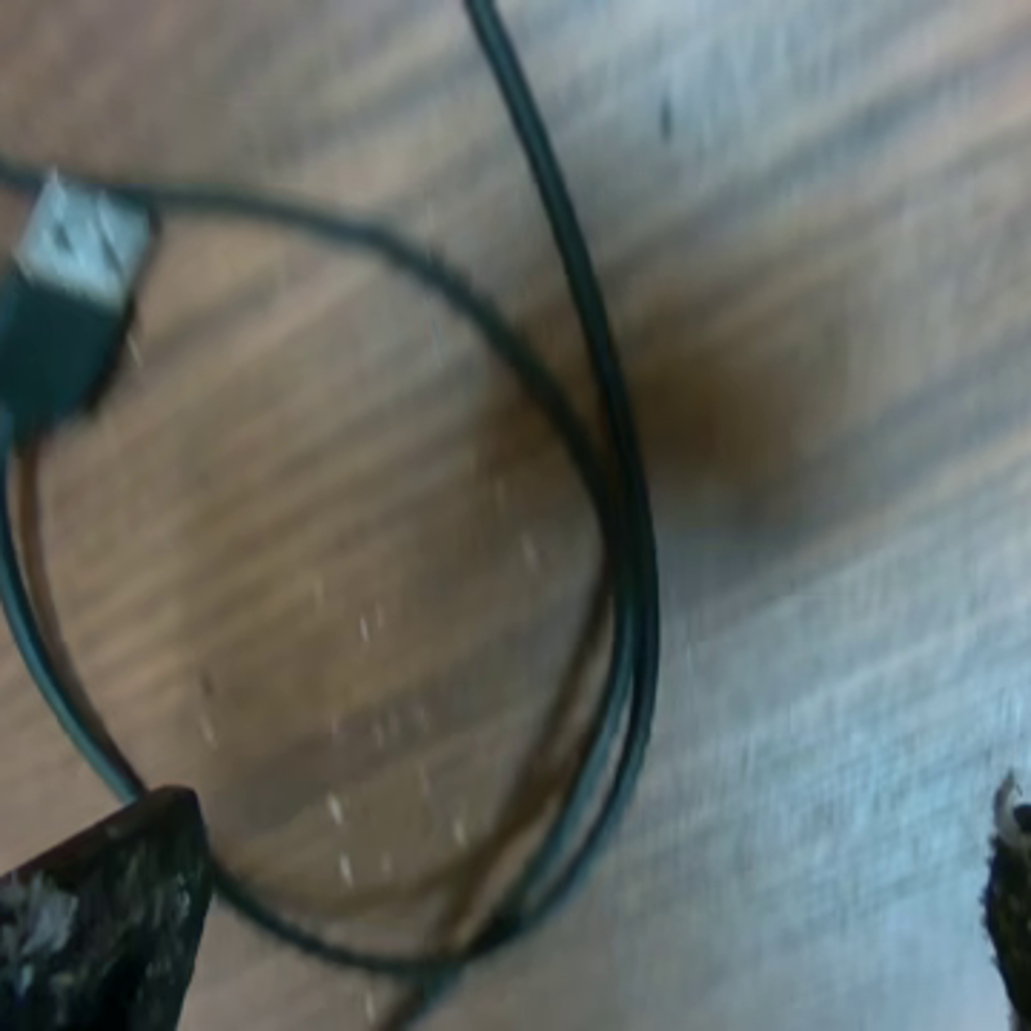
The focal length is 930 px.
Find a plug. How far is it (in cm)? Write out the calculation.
Location: (44, 347)
Endpoints: (11, 423), (113, 199)
Size in the image = sqrt((113 - 11)**2 + (423 - 199)**2) = 246 px
True size ~ 3.5 cm
Depth = focal length * true size / size in the image = 930 * 3.5 / 246 = 13.2 cm
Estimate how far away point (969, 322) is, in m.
0.12
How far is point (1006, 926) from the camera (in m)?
0.09
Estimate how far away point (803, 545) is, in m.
0.13
